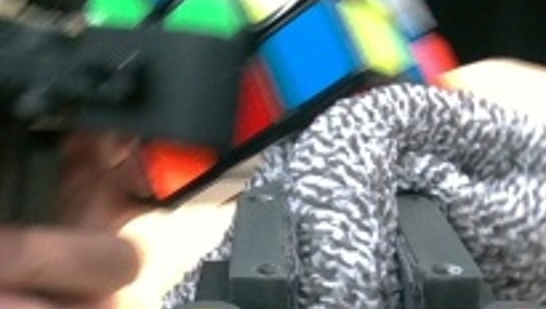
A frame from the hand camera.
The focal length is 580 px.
Of the spot at pixel <257, 99> and the spot at pixel <390, 249>, the one farther from the camera is the spot at pixel <257, 99>.
The actual distance between the spot at pixel <190, 121> and the spot at pixel <257, 99> is close to 0.5 in.
In this photo, of the spot at pixel <201, 94> and the spot at pixel <107, 225>, the more distant one is the spot at pixel <107, 225>.
